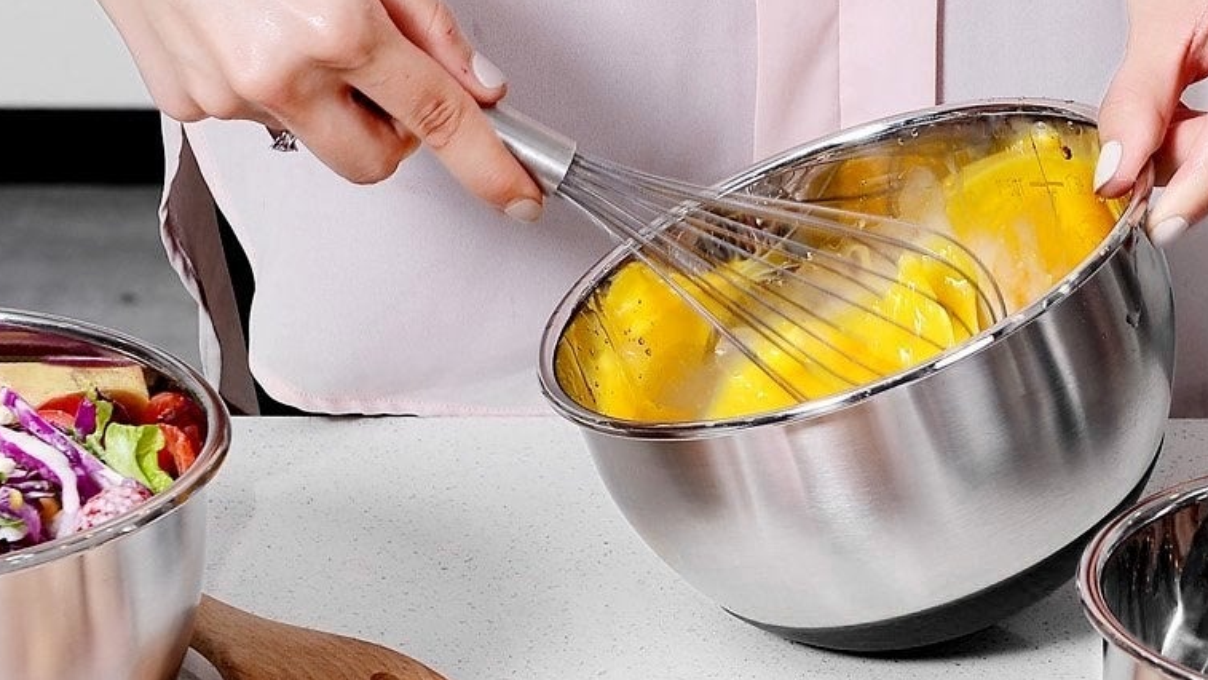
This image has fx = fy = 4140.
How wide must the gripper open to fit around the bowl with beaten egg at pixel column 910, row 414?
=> 0.18 metres
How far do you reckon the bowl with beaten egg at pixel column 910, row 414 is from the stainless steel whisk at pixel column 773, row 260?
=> 0.16 metres
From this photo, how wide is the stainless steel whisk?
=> 0.05 metres
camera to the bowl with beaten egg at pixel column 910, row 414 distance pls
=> 1.20 metres
